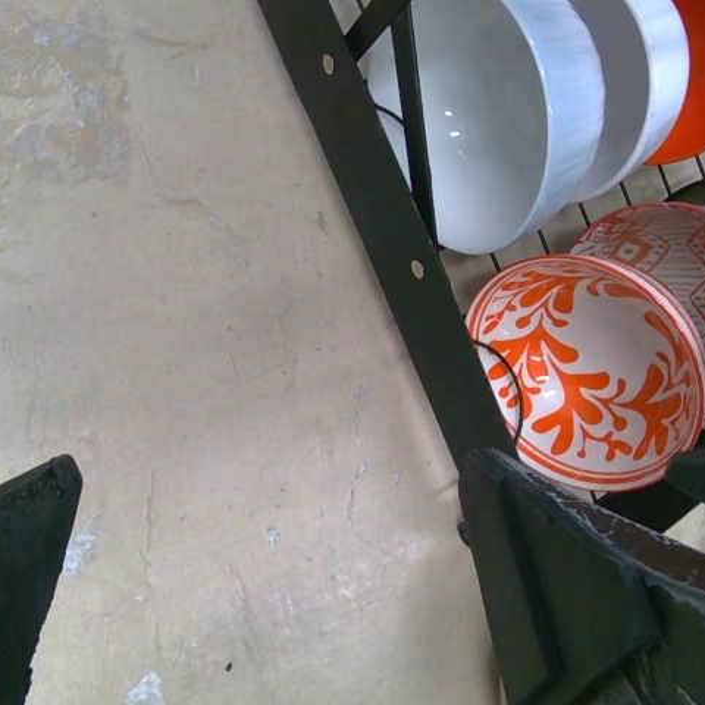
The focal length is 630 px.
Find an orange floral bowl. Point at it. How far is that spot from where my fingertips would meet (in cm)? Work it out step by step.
Where the fingertips would meet: pixel (280, 465), depth ≈ 14.8 cm
Orange floral bowl: pixel (586, 326), depth ≈ 28.0 cm
Ahead = object depth - fingertip depth = 28.0 - 14.8 = 13.2 cm
Right of the fingertips ≈ 12.9 cm
Down from the fingertips ≈ -3.9 cm
Distance = √(ahead² + right² + down²) = √(13.2² + 12.9² + (-3.9)²) = 18.9 cm
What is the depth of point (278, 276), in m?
0.310
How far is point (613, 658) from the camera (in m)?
0.085
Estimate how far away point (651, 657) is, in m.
0.076
